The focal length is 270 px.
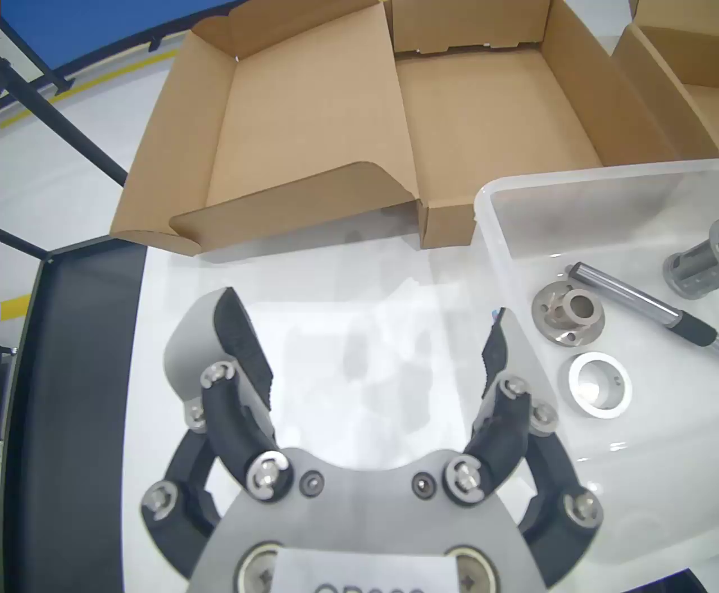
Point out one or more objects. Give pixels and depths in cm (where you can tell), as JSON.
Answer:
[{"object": "glossy table", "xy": [337, 337], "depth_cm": 23.8}, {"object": "clear smooth plastic tray", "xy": [561, 179]}, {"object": "polished metal rod", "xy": [623, 294], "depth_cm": 21.9}]

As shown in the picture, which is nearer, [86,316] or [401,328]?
[401,328]

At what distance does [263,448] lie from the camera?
7.0 centimetres

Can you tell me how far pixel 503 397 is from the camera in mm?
81

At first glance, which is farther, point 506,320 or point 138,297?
point 138,297

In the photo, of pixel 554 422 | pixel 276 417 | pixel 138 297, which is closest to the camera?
pixel 554 422

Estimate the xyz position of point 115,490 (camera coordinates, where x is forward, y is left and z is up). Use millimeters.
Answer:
(231, 229, -181)

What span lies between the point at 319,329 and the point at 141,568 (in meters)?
0.253

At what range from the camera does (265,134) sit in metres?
0.271

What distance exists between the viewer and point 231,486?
0.210 m

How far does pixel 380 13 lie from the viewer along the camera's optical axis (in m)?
0.279

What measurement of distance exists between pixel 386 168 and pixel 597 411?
248mm

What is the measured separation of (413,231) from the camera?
261 mm

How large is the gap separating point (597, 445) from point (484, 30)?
0.476 metres

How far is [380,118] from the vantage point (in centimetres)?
23.0

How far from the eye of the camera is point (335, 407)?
8.67 inches

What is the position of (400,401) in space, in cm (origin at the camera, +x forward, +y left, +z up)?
(21.6, -3.3, -8.5)

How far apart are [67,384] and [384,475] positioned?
15.80 inches
